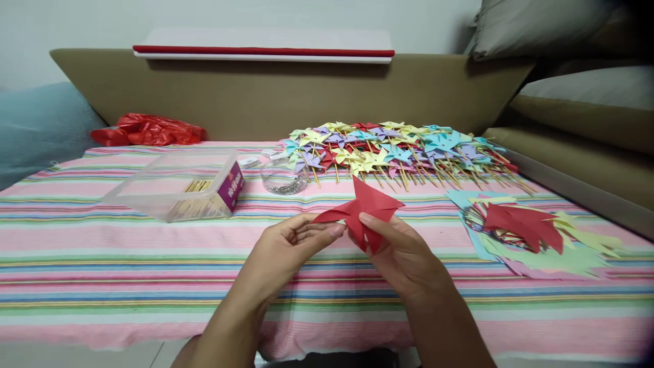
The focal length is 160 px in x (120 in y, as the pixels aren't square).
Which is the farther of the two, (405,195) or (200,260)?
(405,195)

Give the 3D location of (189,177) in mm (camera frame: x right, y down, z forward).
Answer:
(-355, -25, 442)

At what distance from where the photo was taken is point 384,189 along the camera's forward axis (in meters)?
0.435

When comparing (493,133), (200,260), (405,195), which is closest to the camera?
(200,260)

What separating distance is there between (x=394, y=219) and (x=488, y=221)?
235 millimetres

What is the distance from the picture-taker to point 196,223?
1.105 feet

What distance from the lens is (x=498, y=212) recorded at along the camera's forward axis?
0.325m

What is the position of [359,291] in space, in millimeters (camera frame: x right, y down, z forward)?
(58, 208, 241)

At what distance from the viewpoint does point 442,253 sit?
0.962ft

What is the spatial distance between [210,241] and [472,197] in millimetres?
602

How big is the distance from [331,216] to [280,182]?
0.299m

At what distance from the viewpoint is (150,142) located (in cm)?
62.9

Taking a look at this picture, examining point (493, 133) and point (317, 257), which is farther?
point (493, 133)

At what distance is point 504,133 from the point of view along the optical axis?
1.754 feet

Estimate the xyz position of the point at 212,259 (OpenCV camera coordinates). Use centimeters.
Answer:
(-18.0, 16.6, 27.3)

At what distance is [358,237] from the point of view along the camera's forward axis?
0.186 meters

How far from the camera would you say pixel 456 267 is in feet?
0.895

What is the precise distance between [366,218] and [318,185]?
267 millimetres

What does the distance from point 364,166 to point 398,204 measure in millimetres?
270

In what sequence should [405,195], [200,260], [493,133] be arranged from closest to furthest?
1. [200,260]
2. [405,195]
3. [493,133]

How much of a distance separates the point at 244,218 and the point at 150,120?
0.695 meters

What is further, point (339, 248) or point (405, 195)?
point (405, 195)

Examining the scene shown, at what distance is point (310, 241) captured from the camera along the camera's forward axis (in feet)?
0.556
